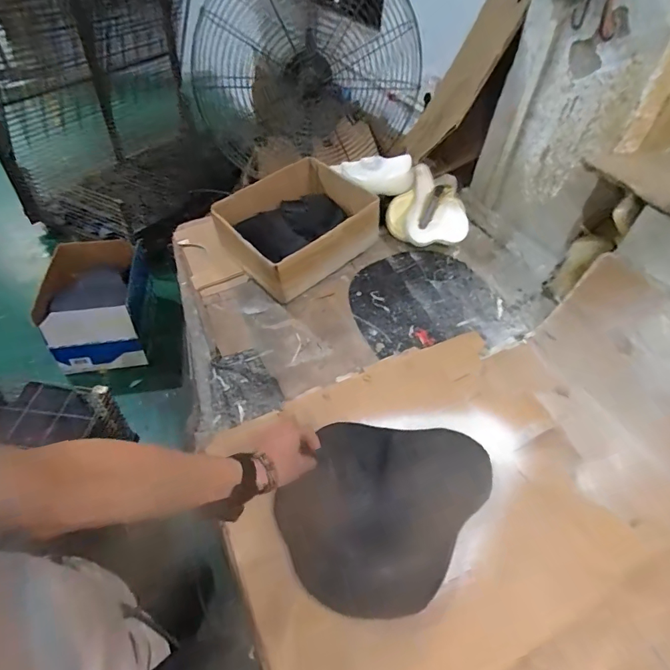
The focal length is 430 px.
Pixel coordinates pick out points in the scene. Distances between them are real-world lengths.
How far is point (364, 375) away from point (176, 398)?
1127 mm

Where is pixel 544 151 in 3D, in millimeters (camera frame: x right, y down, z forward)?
(505, -446, 1021)

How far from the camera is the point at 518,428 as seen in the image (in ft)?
2.694

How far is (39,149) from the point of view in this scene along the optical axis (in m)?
2.286

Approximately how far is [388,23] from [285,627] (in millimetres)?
1445

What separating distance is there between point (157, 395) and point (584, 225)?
1586mm

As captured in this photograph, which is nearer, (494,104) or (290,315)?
(290,315)

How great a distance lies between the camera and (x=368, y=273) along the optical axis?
1.090 metres

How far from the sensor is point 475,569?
65.6cm

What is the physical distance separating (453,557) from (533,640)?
5.15 inches

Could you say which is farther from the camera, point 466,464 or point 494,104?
point 494,104

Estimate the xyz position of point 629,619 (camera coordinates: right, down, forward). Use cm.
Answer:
(40.4, 38.9, 62.6)

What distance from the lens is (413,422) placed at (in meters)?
0.815

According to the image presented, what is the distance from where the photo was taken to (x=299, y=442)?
680 millimetres

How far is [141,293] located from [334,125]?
129.5 cm

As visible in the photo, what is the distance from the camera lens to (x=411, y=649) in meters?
0.585

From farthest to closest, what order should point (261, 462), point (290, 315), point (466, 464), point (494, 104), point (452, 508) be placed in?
point (494, 104), point (290, 315), point (466, 464), point (452, 508), point (261, 462)

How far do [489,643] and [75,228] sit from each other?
2.592 meters

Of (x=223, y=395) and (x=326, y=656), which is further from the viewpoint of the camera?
(x=223, y=395)

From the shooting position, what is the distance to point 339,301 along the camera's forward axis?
1.019 meters

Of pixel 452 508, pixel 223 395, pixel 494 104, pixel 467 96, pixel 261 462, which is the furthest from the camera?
pixel 467 96

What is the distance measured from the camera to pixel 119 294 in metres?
2.043

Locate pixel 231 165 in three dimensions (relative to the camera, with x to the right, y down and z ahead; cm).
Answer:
(-62.5, -103.0, 252.6)
